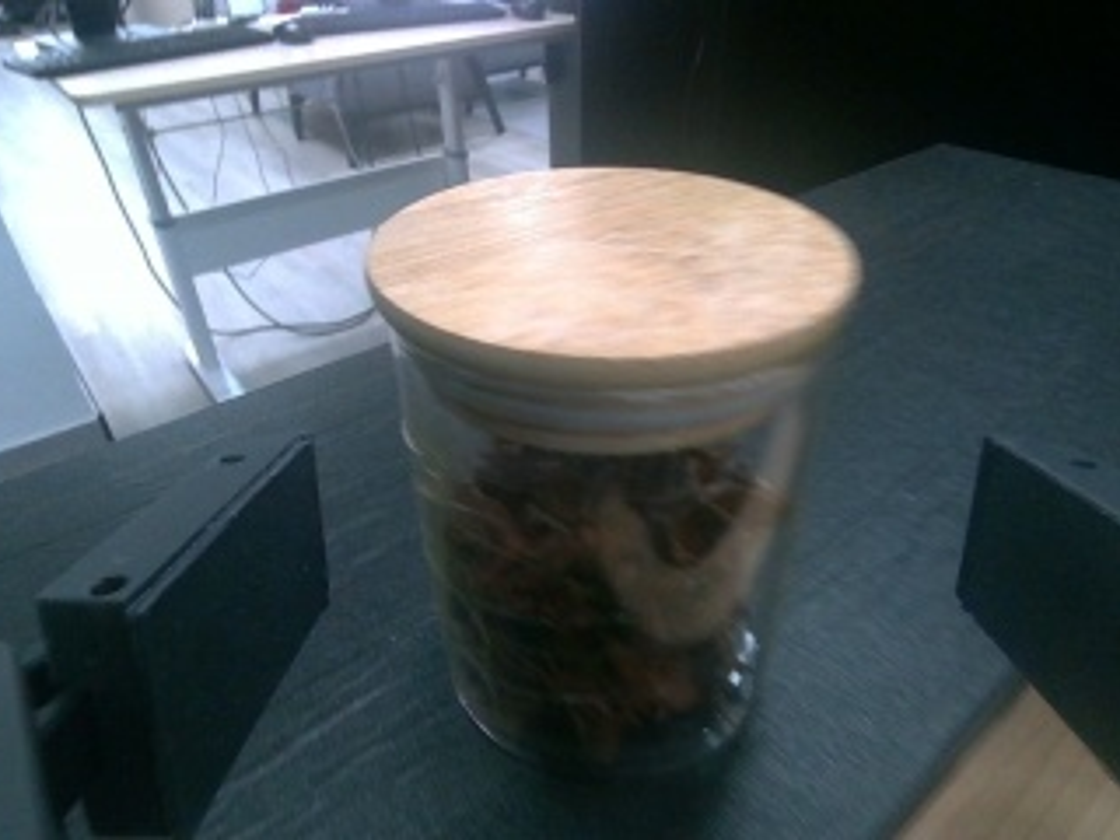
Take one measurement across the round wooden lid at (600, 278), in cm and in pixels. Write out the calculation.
Real span ~ 6.7 cm
Opposite edges: (369, 278), (859, 278)
Span in pixels = 859 - 369 = 490 px
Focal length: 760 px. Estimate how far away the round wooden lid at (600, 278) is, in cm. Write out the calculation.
Depth = focal length * real span / span in pixels = 760 * 6.7 / 490 = 10.4 cm
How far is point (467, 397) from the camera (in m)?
0.10
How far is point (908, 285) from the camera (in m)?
0.30
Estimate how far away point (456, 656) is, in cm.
13.5
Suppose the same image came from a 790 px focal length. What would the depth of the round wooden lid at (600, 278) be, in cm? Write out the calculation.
Depth = focal length * real span / span in pixels = 790 * 6.7 / 490 = 10.8 cm
